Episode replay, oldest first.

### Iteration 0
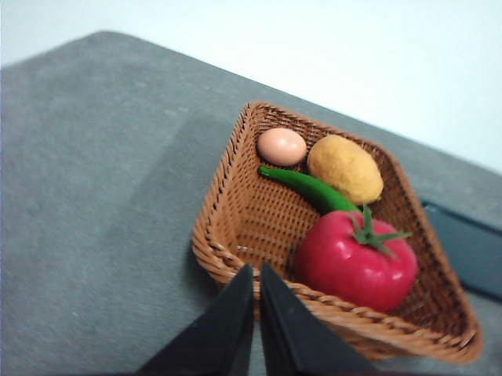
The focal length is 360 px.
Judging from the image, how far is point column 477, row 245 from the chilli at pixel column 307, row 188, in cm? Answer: 26.1
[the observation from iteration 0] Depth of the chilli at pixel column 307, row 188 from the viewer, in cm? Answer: 37.0
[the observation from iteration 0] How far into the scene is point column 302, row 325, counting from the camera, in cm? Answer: 8.2

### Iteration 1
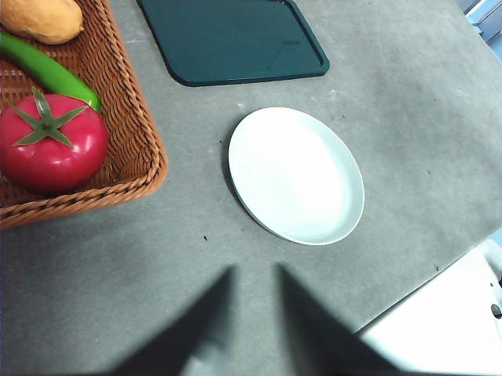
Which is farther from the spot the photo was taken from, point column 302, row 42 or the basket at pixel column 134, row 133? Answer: point column 302, row 42

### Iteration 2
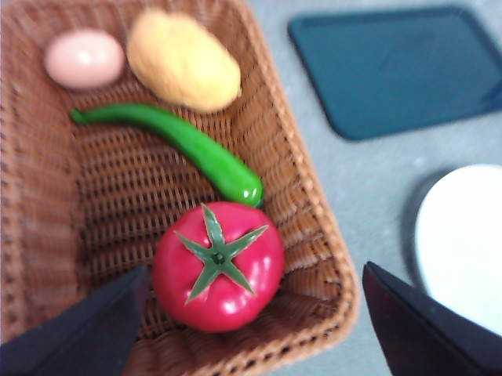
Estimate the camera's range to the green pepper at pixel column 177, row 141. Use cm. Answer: 27.1

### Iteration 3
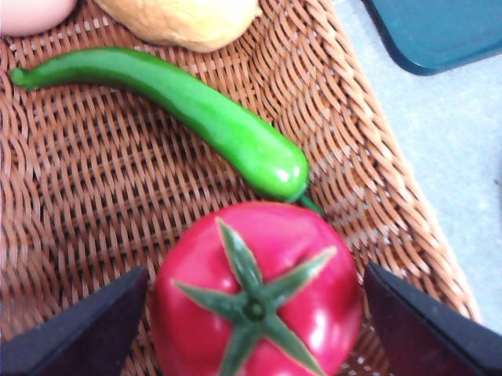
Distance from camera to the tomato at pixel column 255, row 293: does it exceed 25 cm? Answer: No
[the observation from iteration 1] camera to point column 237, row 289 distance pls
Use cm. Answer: 35.1
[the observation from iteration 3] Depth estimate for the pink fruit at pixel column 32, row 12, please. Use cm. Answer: 17.9
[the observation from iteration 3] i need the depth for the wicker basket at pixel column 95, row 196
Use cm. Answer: 18.7
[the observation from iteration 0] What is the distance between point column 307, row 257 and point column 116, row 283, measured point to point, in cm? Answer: 12.9
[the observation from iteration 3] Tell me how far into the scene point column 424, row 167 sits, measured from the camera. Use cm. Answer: 22.5
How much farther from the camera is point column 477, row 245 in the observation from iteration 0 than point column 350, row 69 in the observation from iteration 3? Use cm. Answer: 30.2
